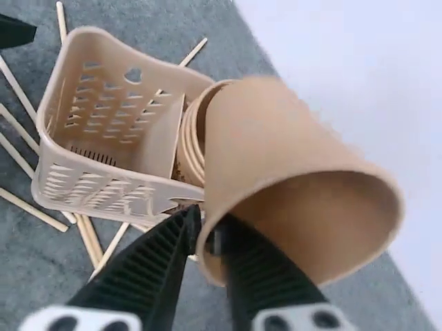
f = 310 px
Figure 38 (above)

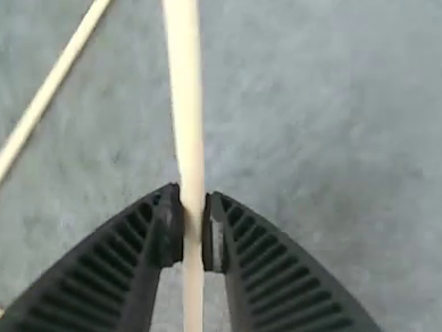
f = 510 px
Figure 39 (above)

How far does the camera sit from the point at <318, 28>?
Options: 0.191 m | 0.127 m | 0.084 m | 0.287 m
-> 0.287 m
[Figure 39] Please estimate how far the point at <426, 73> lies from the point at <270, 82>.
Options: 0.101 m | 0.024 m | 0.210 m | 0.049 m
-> 0.101 m
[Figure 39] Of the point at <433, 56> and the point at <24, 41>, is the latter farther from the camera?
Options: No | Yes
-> No
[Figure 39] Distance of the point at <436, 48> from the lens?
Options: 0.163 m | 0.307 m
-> 0.307 m
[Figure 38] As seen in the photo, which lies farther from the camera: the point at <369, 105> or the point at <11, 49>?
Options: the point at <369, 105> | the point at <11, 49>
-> the point at <369, 105>
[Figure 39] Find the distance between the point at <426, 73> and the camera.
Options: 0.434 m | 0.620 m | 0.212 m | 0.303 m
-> 0.303 m
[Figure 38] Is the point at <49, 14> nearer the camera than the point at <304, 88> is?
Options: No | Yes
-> Yes
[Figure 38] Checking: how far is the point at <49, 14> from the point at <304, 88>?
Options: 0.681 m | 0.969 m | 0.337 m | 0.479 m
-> 0.337 m
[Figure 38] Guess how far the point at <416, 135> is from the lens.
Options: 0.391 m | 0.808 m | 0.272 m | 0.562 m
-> 0.391 m
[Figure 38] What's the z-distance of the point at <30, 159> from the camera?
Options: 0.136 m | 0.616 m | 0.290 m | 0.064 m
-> 0.290 m
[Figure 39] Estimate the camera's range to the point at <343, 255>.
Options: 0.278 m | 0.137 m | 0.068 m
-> 0.278 m
